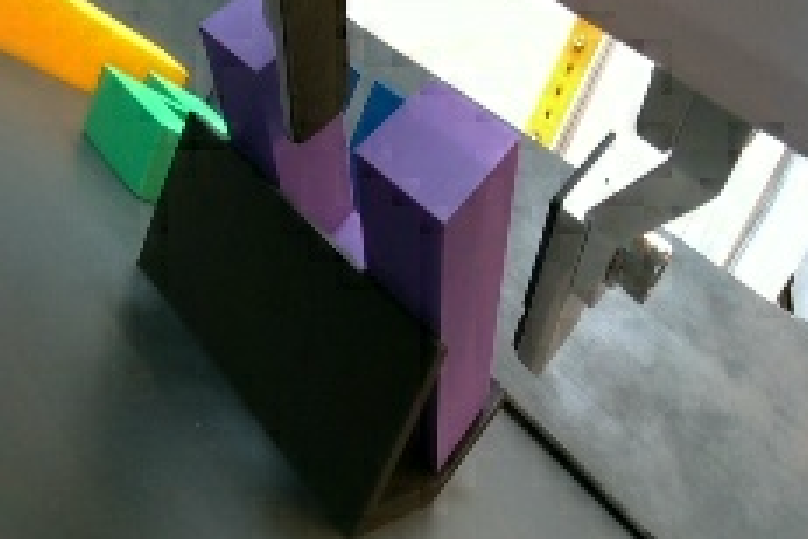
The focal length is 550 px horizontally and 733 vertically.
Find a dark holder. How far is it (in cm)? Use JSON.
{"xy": [323, 355], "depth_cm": 16.4}
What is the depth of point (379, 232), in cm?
14.8
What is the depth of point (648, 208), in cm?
9.1
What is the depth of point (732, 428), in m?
0.357
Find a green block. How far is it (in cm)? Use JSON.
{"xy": [134, 131], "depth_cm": 26.6}
